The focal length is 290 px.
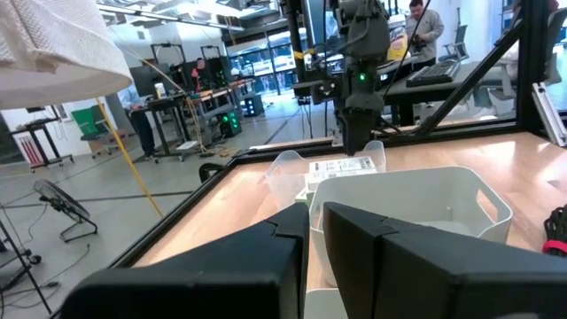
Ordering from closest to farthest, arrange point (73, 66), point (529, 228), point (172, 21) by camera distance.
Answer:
point (73, 66), point (529, 228), point (172, 21)

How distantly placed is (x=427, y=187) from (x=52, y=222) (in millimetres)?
3517

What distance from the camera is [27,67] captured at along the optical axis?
7.9 cm

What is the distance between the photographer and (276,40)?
4.437 meters

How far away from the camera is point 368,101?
0.460 meters

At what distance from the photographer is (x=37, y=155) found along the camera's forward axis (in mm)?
4450

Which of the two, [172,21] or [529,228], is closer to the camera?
[529,228]

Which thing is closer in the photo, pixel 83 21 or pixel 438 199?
pixel 83 21

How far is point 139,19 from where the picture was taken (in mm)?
4386

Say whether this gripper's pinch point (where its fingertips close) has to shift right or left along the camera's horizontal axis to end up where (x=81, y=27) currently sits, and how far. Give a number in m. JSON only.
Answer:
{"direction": "left", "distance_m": 0.087}

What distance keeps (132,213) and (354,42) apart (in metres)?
2.777

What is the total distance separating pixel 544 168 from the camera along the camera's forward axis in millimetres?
495

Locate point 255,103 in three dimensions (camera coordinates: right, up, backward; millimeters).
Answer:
(-483, 947, -4582)

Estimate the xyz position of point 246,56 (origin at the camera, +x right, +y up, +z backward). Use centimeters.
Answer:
(-61.8, 167.8, -451.9)

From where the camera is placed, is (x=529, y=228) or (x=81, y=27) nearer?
(x=81, y=27)

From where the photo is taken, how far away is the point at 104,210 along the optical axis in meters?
2.869

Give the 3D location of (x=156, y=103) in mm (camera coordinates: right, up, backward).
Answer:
(-1702, 780, -3753)

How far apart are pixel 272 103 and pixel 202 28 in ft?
5.494

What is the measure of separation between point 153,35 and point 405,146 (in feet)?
15.936

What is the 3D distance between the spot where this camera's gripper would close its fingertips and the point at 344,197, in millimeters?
345

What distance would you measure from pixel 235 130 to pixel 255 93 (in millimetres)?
870

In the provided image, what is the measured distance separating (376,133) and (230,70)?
4154 millimetres

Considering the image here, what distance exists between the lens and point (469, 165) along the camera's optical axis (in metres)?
0.568

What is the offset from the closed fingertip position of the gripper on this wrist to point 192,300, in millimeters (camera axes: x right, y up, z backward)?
(-22, 2, 75)

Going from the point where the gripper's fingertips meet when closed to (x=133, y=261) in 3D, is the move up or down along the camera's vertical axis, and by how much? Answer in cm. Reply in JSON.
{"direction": "down", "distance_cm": 14.4}

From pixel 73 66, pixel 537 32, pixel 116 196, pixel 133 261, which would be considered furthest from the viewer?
pixel 116 196

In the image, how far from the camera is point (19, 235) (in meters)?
2.673
